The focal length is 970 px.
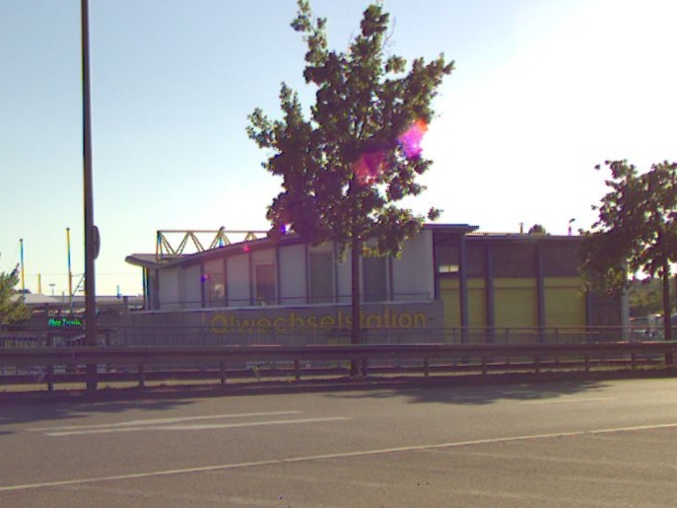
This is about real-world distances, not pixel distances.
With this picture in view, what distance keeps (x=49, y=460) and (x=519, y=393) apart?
1190cm

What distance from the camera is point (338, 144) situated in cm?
2081

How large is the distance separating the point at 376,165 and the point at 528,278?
91.3ft

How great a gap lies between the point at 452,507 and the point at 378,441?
376 centimetres

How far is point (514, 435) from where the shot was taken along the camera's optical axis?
1264 centimetres

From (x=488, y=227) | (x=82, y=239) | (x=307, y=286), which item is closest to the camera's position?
(x=82, y=239)

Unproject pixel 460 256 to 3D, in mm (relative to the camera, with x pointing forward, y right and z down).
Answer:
(44266, 4993, 179)

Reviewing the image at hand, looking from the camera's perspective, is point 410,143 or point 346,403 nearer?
point 346,403

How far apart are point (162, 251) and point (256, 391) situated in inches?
1030

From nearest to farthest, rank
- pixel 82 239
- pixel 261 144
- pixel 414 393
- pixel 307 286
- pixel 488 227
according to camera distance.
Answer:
pixel 82 239
pixel 414 393
pixel 261 144
pixel 307 286
pixel 488 227

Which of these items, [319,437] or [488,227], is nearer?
[319,437]

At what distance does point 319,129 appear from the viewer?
22.5 m

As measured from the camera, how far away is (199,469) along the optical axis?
8916 millimetres

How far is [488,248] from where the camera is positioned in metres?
47.9

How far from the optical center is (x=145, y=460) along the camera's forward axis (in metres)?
9.32

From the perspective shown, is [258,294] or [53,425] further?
[258,294]

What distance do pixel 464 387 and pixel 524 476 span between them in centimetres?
1057

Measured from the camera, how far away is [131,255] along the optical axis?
4433cm

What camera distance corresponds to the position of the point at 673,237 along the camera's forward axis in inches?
1200

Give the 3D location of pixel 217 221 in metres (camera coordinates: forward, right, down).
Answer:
(44.59, -5.55, -1.46)

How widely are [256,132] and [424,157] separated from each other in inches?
145

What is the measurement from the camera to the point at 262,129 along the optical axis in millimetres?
21974

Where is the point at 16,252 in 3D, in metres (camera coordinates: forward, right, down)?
(41.50, -14.22, -0.19)
